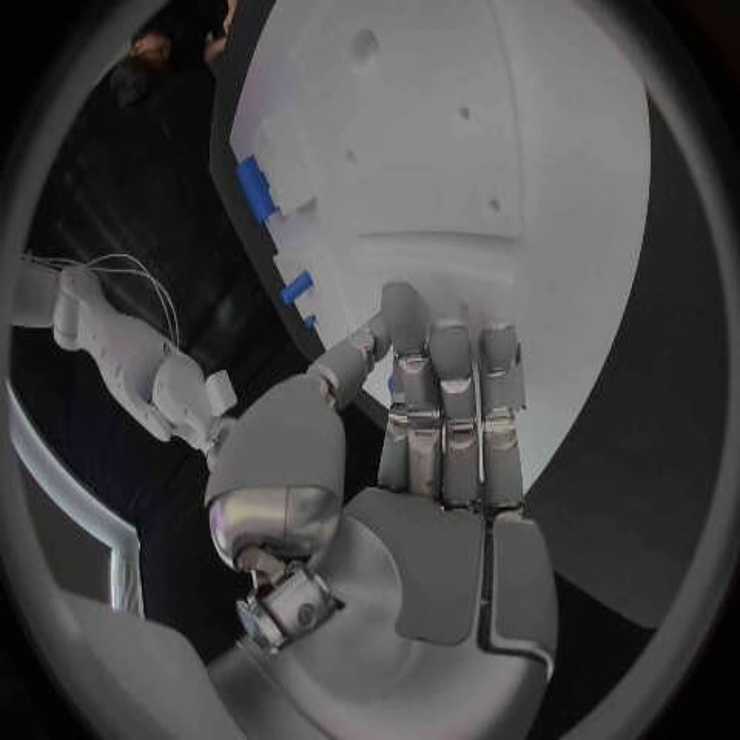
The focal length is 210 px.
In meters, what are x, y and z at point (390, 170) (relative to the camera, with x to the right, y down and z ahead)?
(0.008, -0.081, 0.088)

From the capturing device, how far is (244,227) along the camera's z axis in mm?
393

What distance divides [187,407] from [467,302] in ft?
1.03

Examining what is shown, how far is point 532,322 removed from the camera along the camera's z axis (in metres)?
0.09

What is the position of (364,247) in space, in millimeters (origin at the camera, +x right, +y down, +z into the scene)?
(-7, -75, 149)

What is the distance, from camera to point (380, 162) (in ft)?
0.29

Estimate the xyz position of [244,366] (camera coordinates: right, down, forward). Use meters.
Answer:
(-0.675, -0.017, 0.966)

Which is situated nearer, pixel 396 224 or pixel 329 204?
pixel 396 224

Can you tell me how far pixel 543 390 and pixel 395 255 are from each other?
0.382 feet

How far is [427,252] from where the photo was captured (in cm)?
11.2

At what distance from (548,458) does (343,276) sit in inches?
8.78

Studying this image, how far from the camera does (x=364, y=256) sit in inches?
5.88

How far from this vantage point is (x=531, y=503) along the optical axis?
180mm

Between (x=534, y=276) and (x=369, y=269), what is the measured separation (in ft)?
0.37

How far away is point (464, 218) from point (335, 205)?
10.9 centimetres

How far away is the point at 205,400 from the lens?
0.23m

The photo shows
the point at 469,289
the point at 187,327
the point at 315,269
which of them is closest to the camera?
the point at 469,289

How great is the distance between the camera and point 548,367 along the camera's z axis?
9.3 centimetres

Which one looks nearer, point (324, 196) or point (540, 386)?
point (540, 386)

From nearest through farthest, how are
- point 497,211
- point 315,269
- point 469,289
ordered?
point 497,211 → point 469,289 → point 315,269

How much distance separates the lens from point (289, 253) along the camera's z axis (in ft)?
0.79

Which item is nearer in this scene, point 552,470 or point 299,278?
point 552,470

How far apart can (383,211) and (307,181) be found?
0.08 meters
